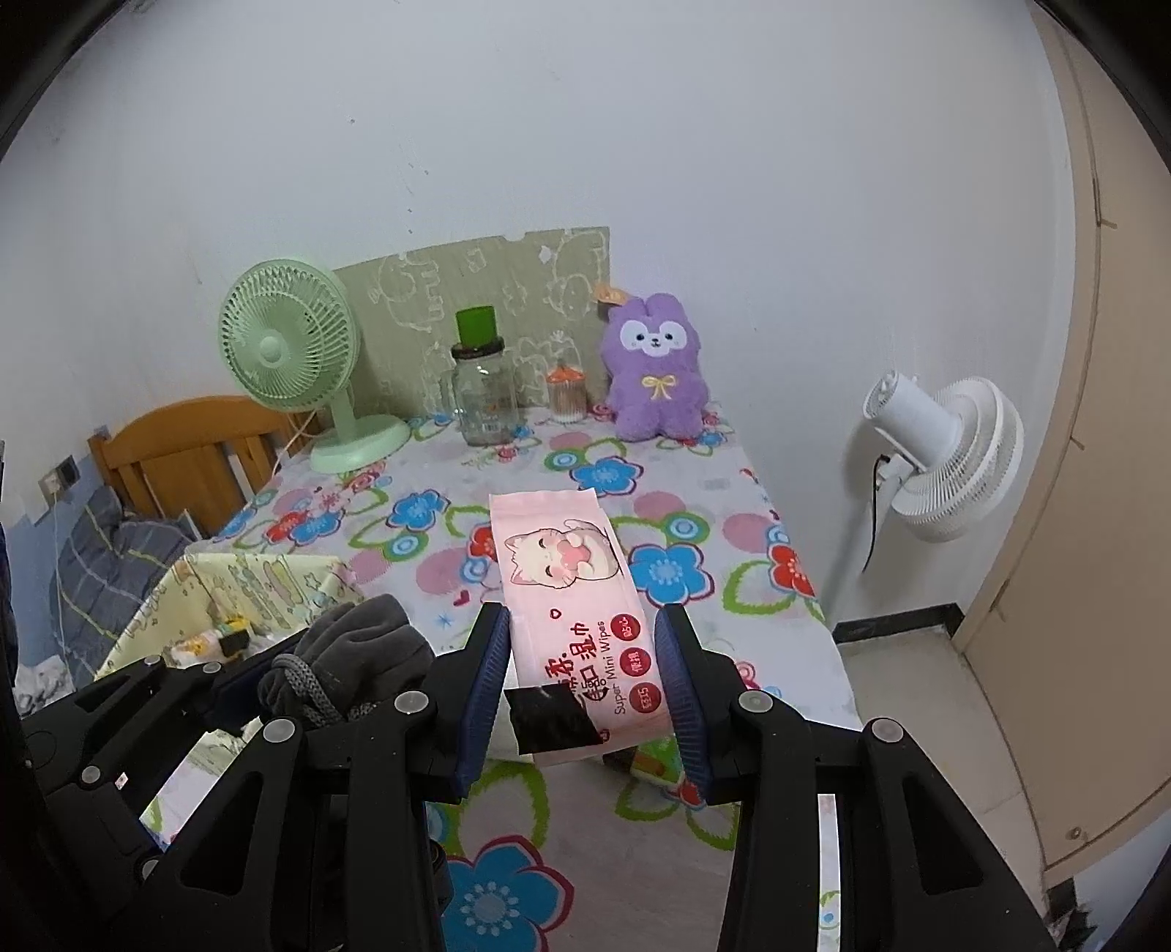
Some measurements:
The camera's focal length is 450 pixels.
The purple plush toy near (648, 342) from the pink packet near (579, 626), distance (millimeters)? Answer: 520 mm
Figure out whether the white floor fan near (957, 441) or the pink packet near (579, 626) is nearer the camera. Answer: The pink packet
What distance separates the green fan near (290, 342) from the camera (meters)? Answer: 0.441 m
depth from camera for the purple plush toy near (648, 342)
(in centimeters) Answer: 57.0 cm
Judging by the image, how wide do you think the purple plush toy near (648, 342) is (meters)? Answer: 0.120 m
